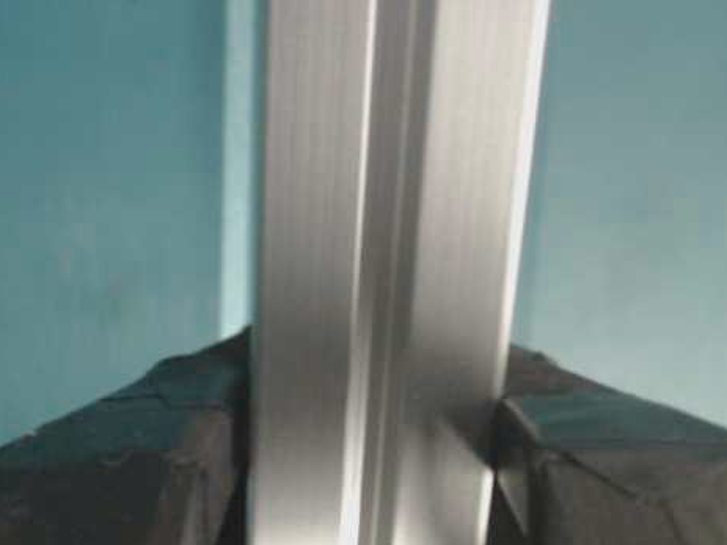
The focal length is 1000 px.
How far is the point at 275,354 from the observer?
0.11m

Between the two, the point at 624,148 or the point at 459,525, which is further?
the point at 624,148

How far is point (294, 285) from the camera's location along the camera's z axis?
11.0 centimetres

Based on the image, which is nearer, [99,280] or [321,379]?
[321,379]

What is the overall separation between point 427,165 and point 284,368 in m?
0.03

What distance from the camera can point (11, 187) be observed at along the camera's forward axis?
0.47 metres

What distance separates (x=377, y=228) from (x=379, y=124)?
0.038 ft

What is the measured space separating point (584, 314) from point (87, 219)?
10.16 inches

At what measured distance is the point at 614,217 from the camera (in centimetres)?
51.3

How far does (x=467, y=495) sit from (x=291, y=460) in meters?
0.02

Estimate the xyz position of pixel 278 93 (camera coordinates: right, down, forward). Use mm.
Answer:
(-9, -19, 105)

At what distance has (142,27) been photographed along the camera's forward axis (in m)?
0.46

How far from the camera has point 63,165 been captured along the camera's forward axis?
0.47m

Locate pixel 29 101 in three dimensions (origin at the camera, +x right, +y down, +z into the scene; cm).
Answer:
(-15.5, -8.0, 46.7)

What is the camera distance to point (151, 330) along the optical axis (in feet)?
1.62

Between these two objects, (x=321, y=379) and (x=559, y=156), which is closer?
(x=321, y=379)

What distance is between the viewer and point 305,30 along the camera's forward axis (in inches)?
4.07

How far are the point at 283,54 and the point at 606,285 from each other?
1.448 feet

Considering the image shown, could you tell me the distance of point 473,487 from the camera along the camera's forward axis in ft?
0.39

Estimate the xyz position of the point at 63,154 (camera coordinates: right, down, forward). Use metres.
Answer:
(-0.142, -0.056, 0.474)

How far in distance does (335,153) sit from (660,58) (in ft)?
1.40
